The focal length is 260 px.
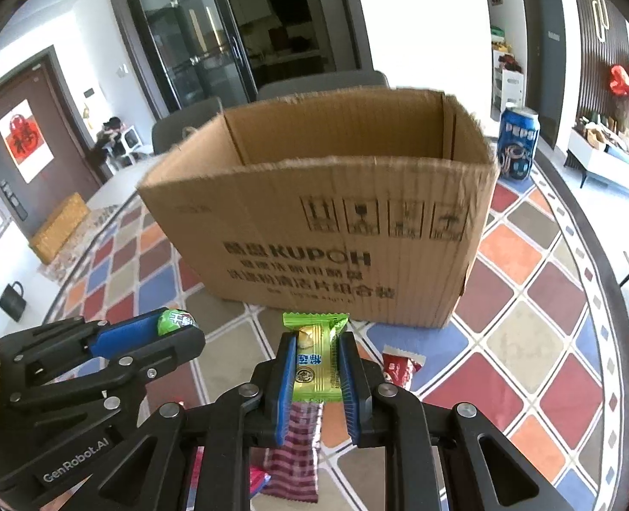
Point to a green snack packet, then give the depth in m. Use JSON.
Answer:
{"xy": [316, 359], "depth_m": 0.110}

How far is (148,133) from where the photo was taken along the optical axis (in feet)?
5.434

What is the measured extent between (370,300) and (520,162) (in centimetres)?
32.1

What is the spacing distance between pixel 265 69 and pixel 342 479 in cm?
375.4

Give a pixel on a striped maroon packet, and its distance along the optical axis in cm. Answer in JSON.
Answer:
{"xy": [297, 458], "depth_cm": 14.6}

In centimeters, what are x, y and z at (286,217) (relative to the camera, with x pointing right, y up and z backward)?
(-1.5, 2.1, -14.4)

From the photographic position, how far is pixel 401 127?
21.5cm

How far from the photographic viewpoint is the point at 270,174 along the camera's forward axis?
0.404 ft

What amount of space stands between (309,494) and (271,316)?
164 millimetres

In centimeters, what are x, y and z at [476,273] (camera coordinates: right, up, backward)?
(15.9, -1.6, -22.5)

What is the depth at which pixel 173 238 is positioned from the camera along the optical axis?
199 mm

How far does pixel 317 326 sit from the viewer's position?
117 mm

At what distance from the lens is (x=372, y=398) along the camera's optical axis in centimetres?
7.4

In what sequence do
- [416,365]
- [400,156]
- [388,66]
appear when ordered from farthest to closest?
[388,66]
[400,156]
[416,365]

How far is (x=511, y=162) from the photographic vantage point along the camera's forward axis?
28.9 centimetres

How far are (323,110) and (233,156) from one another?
11.7 cm

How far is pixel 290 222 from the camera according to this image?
0.479 ft

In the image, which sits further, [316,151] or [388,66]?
[388,66]

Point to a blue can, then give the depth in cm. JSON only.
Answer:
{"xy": [518, 142], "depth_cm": 26.1}

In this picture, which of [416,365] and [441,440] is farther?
[416,365]
